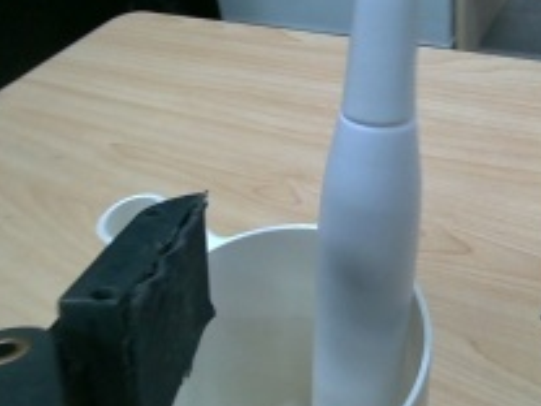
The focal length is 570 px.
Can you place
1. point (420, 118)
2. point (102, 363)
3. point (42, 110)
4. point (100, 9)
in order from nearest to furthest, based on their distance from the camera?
point (102, 363) < point (420, 118) < point (42, 110) < point (100, 9)

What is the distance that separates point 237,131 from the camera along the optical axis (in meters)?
0.385

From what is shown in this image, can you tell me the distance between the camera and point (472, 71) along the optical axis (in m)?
0.384

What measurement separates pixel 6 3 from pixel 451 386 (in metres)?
1.240

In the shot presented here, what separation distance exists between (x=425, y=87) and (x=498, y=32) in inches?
53.08

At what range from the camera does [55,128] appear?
43.7 centimetres

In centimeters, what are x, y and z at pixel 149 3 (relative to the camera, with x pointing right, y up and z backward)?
(-28.5, 47.8, -138.9)

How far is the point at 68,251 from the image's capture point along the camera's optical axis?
0.332m

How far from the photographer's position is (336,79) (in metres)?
0.412

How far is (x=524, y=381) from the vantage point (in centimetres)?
21.5

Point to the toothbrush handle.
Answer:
(370, 206)

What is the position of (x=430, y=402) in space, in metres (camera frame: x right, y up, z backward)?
(0.063, -0.079, -0.218)

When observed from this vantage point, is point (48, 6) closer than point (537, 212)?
No

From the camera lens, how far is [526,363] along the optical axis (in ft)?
0.722

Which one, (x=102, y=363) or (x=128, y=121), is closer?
(x=102, y=363)

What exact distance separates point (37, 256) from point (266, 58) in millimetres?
228

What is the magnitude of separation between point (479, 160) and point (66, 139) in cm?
28.8

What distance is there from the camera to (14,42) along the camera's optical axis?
1.229m
